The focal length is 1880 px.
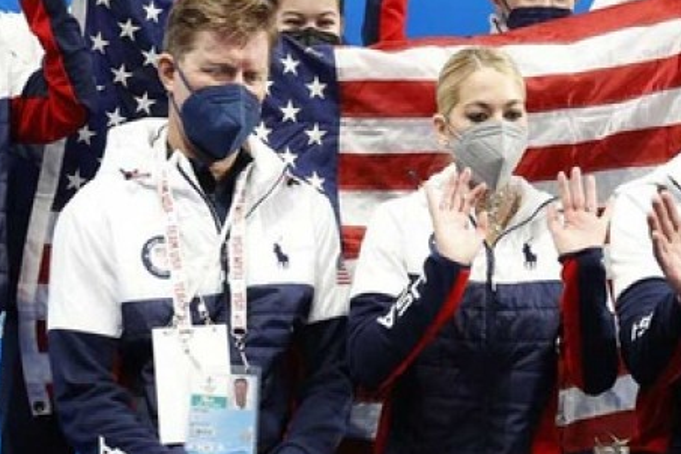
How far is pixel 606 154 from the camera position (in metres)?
5.09

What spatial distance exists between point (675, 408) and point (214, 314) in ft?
3.58

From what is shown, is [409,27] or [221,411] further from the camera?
[409,27]

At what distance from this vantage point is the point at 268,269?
4.36 m

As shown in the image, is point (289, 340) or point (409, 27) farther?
point (409, 27)

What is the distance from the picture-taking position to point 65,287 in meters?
4.28

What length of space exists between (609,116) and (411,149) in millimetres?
550

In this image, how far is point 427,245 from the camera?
448cm

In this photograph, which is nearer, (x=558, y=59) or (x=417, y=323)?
(x=417, y=323)

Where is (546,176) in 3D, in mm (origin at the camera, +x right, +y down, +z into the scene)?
(557, -136, 5068)

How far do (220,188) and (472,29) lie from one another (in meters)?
2.34

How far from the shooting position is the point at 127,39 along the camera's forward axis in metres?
4.98

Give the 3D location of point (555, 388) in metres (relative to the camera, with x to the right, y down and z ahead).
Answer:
(0.51, 0.38, 4.45)

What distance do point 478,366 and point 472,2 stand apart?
2.45 m

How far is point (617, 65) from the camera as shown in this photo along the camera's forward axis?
200 inches

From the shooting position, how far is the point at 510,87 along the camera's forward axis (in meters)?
4.43

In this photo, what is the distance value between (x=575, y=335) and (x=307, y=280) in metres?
0.63

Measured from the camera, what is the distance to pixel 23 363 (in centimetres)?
493

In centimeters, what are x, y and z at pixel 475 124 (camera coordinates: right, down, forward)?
(32, -24, 441)

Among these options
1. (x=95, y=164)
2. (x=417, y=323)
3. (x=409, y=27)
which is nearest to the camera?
(x=417, y=323)

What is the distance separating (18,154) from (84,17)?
1.36ft

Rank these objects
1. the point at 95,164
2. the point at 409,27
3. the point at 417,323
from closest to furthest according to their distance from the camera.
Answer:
the point at 417,323, the point at 95,164, the point at 409,27

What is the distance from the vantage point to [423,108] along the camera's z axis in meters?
5.07
